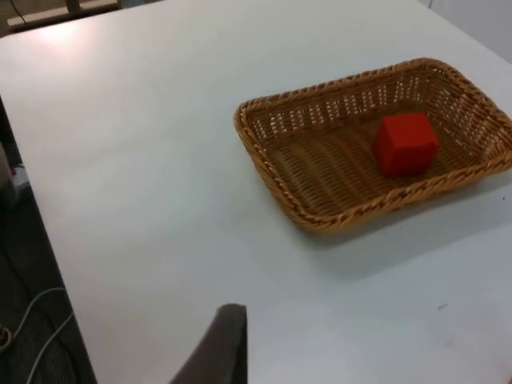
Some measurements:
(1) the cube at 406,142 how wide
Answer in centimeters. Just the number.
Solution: 7.6
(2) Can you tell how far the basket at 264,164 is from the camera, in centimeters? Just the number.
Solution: 49.6
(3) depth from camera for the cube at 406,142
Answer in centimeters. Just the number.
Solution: 51.6
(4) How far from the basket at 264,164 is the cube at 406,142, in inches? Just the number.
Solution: 6.0
